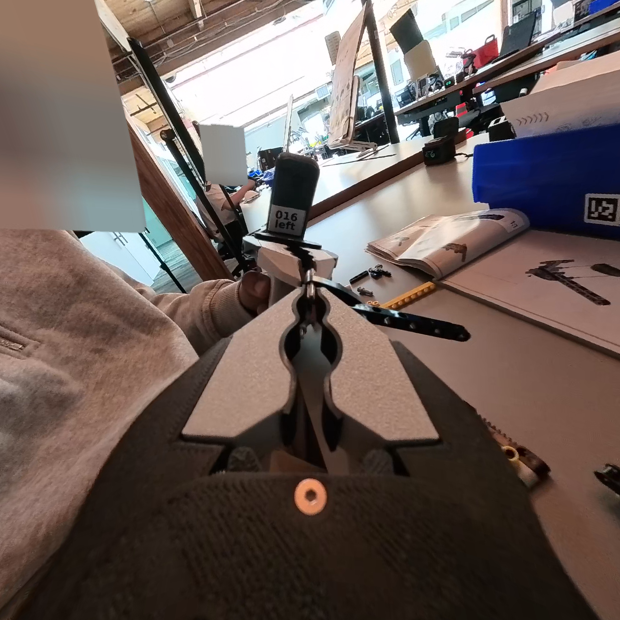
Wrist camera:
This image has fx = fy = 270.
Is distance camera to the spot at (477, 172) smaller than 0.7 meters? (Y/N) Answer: Y
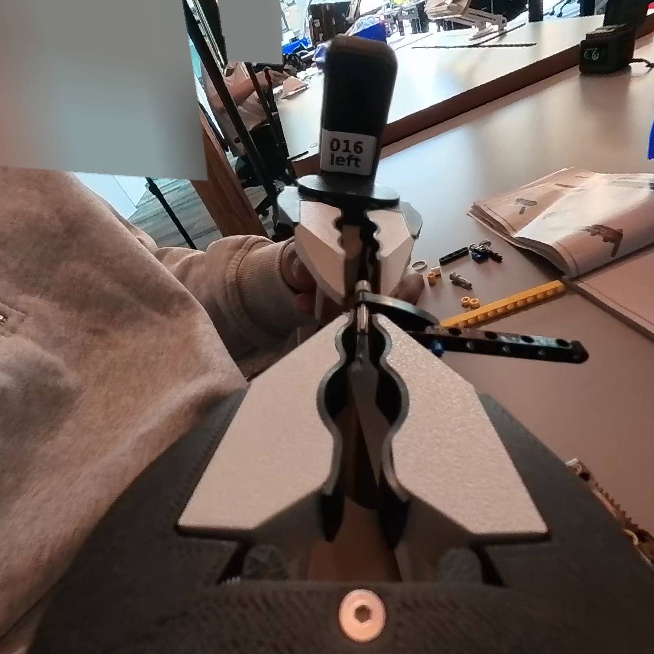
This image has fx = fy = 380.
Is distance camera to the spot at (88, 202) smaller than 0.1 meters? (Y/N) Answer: N
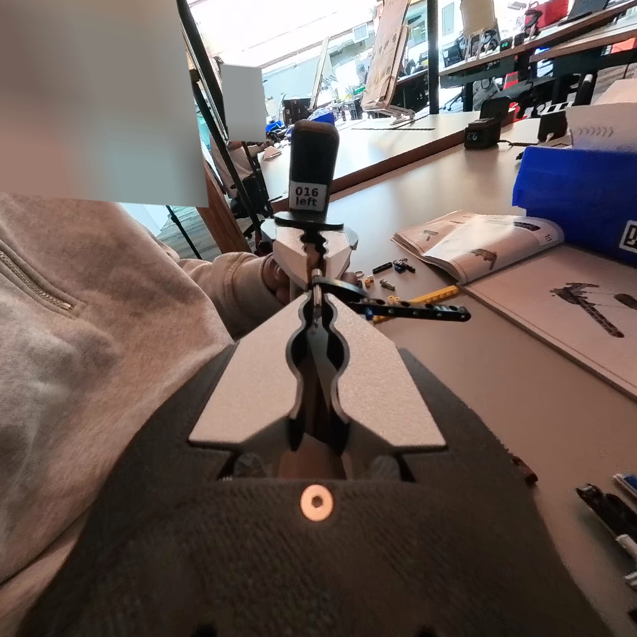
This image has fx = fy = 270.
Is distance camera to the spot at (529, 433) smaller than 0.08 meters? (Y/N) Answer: N
